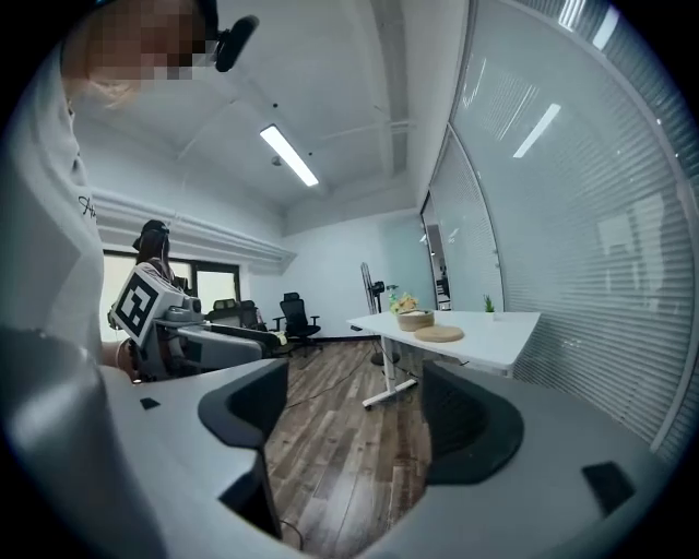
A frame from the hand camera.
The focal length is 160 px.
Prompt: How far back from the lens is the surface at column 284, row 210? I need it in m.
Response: Approximately 3.766 m

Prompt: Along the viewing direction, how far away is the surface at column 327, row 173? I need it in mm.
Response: Approximately 2944 mm

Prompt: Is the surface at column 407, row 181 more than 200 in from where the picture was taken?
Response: No

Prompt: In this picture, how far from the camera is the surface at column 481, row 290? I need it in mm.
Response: Approximately 1228 mm

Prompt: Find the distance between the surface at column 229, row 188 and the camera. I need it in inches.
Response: Approximately 91.5 in

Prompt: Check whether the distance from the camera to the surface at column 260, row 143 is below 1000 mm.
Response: No

